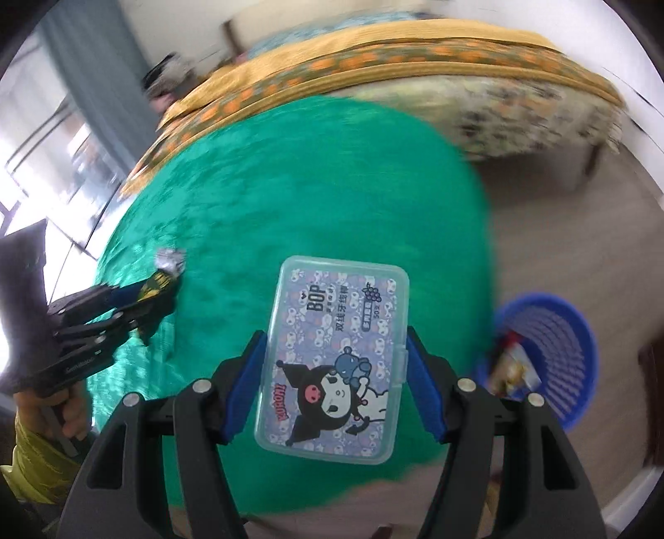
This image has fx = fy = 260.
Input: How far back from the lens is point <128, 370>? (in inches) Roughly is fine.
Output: 8 in
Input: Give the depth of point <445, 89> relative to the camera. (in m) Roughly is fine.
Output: 0.44 m
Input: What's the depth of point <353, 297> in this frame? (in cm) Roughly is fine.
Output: 11 cm
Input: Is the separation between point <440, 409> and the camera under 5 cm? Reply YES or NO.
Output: NO
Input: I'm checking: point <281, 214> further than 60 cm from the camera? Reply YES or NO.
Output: NO
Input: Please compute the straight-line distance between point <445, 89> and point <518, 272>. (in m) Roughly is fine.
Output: 0.55 m
